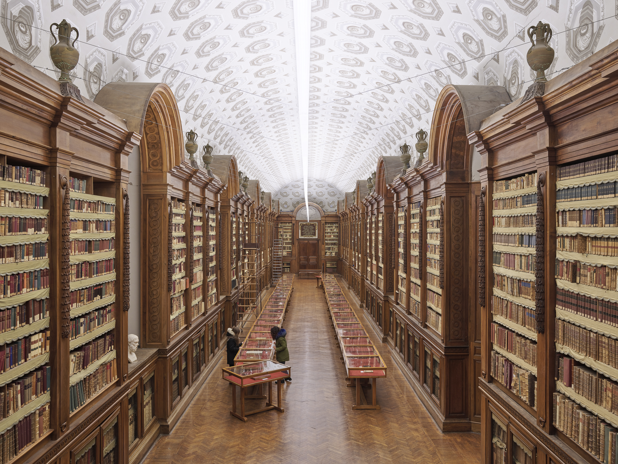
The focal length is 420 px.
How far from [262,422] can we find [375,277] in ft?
25.7

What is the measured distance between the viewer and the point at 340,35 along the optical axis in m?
8.12

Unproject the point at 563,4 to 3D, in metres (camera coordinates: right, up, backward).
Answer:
(2.57, 2.30, -4.22)

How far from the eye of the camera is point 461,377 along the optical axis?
21.1 feet

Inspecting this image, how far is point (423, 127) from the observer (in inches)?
395

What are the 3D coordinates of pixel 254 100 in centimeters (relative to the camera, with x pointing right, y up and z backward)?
(-150, 362, -1156)

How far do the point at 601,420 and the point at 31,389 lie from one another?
440 cm

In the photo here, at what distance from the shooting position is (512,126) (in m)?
4.10

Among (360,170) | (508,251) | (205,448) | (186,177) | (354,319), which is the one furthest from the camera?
(360,170)

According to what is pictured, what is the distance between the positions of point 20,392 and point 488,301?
4.66 m

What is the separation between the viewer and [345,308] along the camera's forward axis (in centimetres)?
1269

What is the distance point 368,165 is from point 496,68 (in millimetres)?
13042

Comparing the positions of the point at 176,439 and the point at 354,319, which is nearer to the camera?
the point at 176,439

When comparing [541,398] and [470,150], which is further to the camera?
[470,150]

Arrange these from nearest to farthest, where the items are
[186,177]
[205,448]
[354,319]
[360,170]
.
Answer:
[205,448], [186,177], [354,319], [360,170]

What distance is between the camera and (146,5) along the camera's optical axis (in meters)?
5.67

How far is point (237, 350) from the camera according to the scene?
27.0 ft

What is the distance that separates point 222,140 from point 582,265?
11017 millimetres

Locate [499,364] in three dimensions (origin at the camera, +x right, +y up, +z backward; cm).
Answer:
(216, -150, -473)

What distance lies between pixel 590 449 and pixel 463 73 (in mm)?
5869

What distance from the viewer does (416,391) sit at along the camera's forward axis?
311 inches

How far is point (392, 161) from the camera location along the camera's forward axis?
37.3ft

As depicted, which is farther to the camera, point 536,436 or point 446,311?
point 446,311
